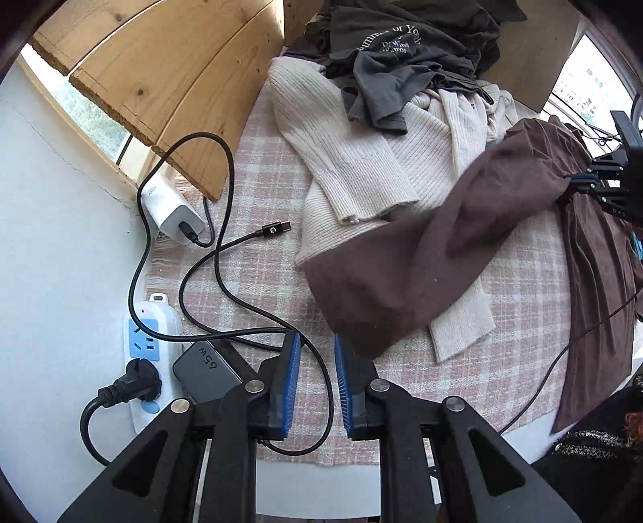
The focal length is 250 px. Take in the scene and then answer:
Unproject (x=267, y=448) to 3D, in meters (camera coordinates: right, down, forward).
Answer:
(-0.042, 0.144, 0.160)

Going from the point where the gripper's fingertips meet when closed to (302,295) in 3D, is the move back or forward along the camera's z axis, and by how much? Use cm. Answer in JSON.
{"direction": "forward", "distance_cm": 5.8}

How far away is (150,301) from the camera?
0.532 ft

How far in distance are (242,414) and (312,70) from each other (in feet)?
0.924

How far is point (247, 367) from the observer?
0.168m

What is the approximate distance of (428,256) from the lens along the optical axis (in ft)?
0.491

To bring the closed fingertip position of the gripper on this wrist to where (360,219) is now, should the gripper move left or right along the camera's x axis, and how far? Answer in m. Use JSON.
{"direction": "right", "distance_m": 0.030}

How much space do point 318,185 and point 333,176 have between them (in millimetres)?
15

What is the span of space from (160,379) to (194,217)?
5.12 inches

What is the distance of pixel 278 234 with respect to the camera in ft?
0.655

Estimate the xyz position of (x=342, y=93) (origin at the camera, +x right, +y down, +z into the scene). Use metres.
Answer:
(0.023, -0.171, 0.193)

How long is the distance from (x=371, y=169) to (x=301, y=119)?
0.323 feet

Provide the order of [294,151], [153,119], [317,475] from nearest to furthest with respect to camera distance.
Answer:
[153,119]
[317,475]
[294,151]

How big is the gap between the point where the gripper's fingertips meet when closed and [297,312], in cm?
5.7

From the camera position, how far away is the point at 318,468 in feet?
0.515

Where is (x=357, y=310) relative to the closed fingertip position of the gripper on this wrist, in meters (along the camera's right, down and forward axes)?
(0.023, -0.012, 0.012)

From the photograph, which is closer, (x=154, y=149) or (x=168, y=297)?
(x=154, y=149)

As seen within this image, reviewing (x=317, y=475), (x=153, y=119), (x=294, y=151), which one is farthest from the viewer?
(x=294, y=151)

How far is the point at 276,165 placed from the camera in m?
0.216

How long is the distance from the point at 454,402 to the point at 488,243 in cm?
16.4

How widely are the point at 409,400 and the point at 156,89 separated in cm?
22.1

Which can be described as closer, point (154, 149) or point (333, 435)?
point (154, 149)

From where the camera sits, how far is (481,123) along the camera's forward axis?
190mm

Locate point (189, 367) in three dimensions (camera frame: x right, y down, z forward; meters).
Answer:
(-0.086, 0.065, 0.140)

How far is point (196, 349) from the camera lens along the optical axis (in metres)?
0.143

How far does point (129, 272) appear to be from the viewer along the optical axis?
16.3 cm

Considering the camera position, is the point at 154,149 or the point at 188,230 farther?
the point at 188,230
